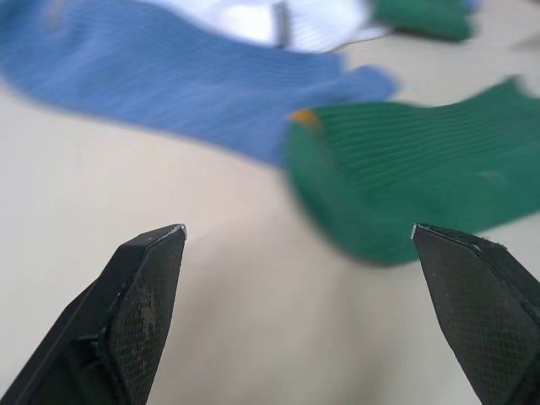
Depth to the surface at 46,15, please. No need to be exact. The camera is 17 centimeters from the surface at 46,15.
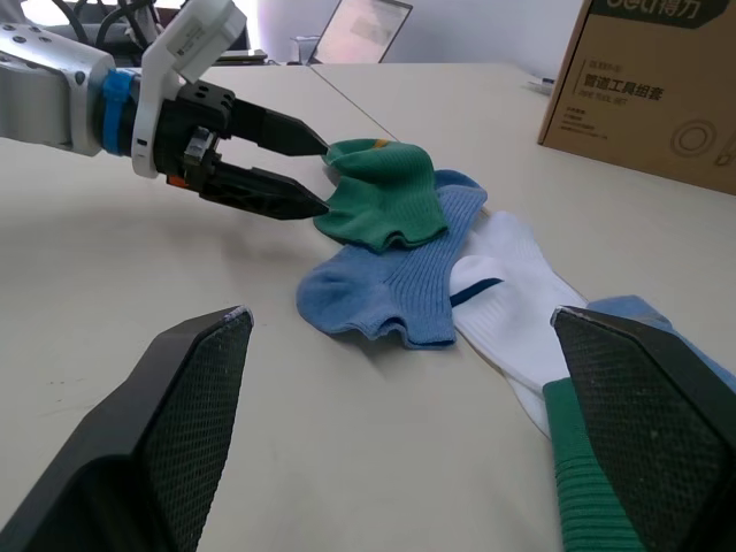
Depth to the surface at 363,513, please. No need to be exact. The camera is 17 centimeters from the surface at 363,513.
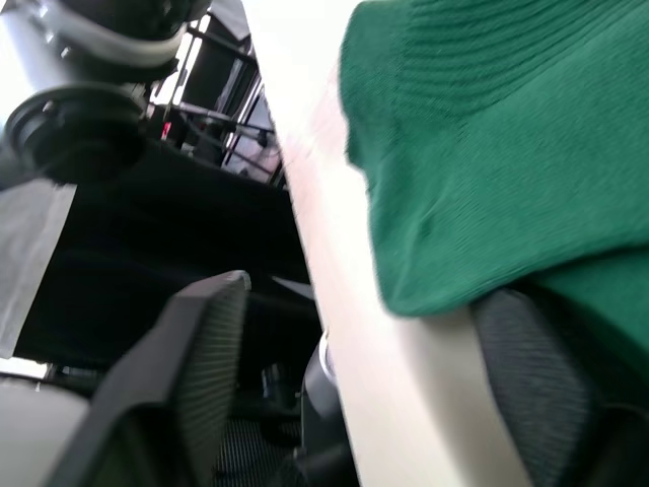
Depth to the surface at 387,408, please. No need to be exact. The camera is 12 centimeters from the surface at 387,408.
